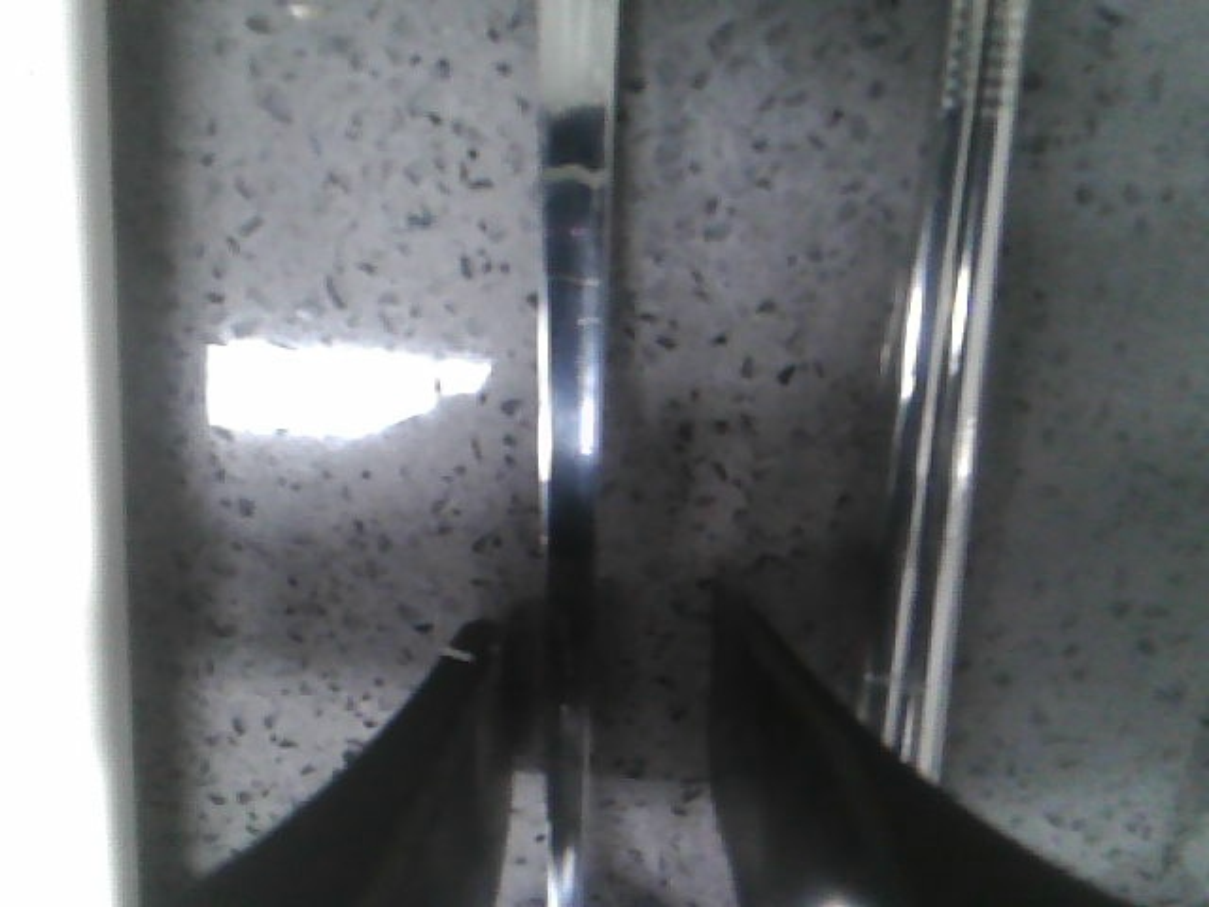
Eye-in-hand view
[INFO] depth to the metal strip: 10 cm.
